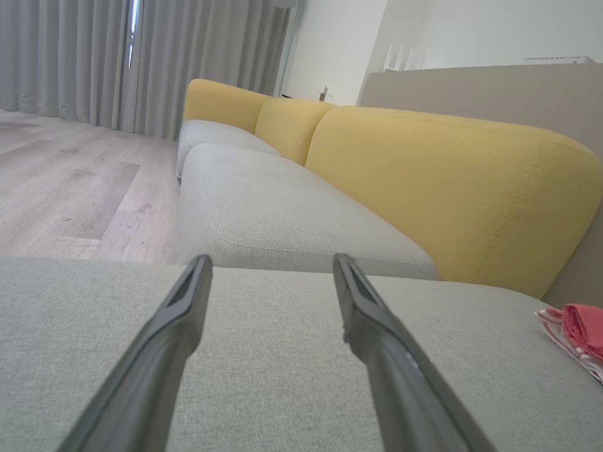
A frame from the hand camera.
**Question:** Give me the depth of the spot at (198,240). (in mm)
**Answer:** Depth: 578mm.

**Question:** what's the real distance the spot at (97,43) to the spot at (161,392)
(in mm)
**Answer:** Around 3764mm, point to point.

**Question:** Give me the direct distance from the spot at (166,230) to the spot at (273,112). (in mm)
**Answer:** Looks like 1366mm.

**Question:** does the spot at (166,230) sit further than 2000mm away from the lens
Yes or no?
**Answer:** no

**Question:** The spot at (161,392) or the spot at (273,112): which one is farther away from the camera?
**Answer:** The spot at (273,112), by depth.

